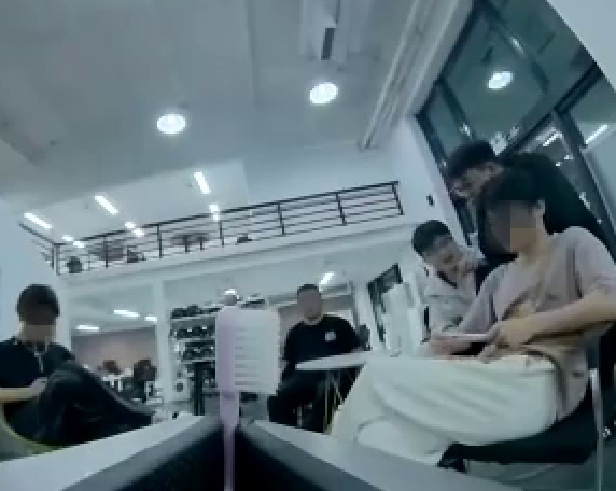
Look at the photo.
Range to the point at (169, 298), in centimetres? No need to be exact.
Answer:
Roughly 598 centimetres.
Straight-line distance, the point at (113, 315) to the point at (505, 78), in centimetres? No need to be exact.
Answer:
About 781 centimetres, straight-line.
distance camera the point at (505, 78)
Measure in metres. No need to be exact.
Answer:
Looks like 3.93 metres.
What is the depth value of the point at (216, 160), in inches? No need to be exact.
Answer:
The depth is 263 inches.
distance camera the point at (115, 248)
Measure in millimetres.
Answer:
Depth: 5985 millimetres.
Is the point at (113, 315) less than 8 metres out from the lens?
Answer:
yes
